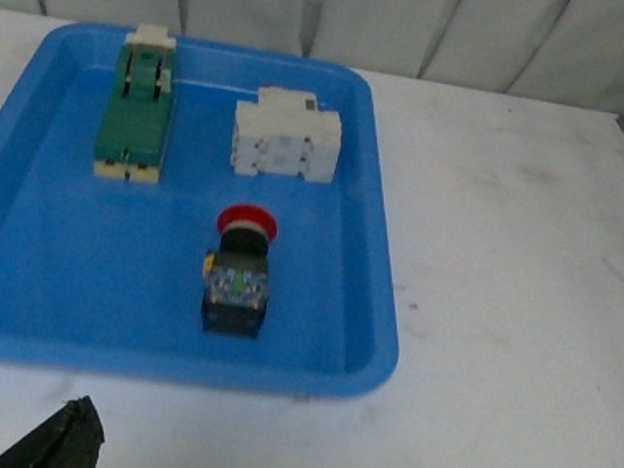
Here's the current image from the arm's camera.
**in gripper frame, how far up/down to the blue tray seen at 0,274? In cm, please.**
Down: 12.5cm

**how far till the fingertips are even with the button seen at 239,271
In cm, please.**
24.5cm

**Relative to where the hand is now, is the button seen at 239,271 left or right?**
Left

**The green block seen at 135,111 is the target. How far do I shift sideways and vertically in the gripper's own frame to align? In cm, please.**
Left: 12.0cm; down: 6.5cm

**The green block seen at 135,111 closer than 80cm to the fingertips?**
Yes

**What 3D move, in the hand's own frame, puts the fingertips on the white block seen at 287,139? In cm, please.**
Left: 1.4cm; down: 8.3cm; forward: 36.8cm

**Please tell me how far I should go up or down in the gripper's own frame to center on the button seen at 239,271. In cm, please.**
Down: 11.9cm

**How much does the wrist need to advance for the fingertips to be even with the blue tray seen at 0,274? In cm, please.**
25.2cm

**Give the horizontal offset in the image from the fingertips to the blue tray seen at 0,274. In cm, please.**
Left: 18.0cm

